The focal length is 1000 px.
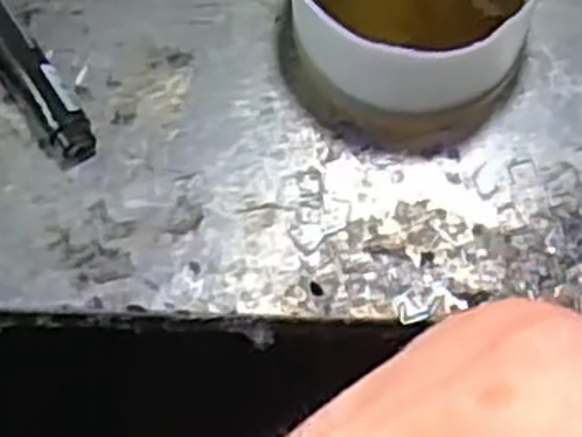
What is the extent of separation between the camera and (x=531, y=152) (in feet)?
1.257

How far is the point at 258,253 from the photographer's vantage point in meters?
0.373

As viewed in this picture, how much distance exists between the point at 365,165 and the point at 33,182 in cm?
12.4

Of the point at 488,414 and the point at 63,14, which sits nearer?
the point at 488,414

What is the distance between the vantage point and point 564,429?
9.1 cm

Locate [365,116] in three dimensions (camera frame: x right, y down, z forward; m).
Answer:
(0.029, -0.040, 0.390)

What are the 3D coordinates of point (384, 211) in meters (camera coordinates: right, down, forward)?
(0.036, -0.002, 0.376)

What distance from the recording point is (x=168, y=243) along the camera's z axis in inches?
14.83

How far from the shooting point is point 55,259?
377 millimetres

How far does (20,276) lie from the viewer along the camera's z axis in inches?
14.80

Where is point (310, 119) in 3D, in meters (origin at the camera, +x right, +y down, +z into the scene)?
(0.008, -0.038, 0.391)

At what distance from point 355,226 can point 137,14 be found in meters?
0.125

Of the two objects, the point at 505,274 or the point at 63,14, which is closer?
the point at 505,274

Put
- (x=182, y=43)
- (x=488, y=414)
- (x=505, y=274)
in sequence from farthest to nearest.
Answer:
(x=182, y=43), (x=505, y=274), (x=488, y=414)

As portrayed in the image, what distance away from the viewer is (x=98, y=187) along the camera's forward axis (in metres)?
0.385

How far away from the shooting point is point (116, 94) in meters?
0.398

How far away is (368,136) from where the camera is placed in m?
0.387

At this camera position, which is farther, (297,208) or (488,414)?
(297,208)

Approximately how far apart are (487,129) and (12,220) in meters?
0.182

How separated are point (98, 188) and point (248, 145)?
2.29 inches

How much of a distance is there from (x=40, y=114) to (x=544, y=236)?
19.4 centimetres

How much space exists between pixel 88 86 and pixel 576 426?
0.333 meters

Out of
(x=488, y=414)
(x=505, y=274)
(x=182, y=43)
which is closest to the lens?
(x=488, y=414)
